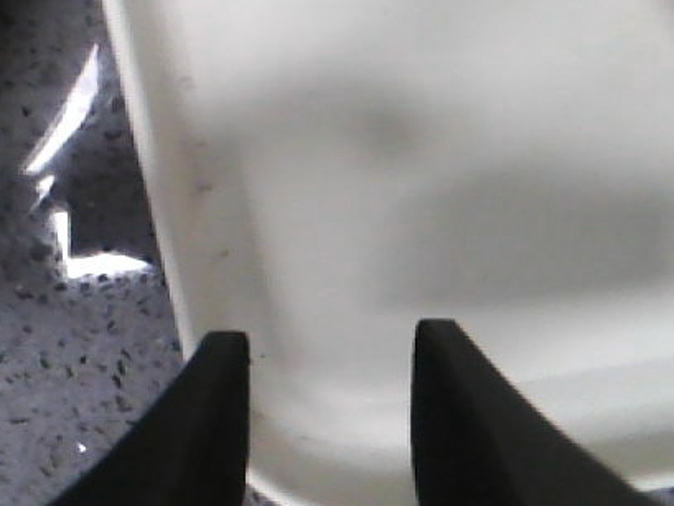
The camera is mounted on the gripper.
**How far back from the lens is the point at (534, 300)?
A) 0.09m
B) 0.06m
C) 0.15m**
C

**depth of the point at (248, 478)
A) 0.02m
B) 0.04m
C) 0.15m
D) 0.08m**
C

**How far is the point at (607, 122) to the point at (397, 18)?
A) 0.04m
B) 0.02m**
A

**camera to the point at (332, 63) distance pls
A) 0.27m
B) 1.04m
C) 0.53m
D) 0.14m**
D

**Depth reading at the point at (607, 122)?
A) 0.14m
B) 0.35m
C) 0.22m**
A

**How far from the point at (98, 121) is the point at (546, 79)?
A) 0.08m
B) 0.13m
C) 0.22m**
A

**Quick one: depth of the point at (397, 18)?
A) 0.27m
B) 0.14m**
B

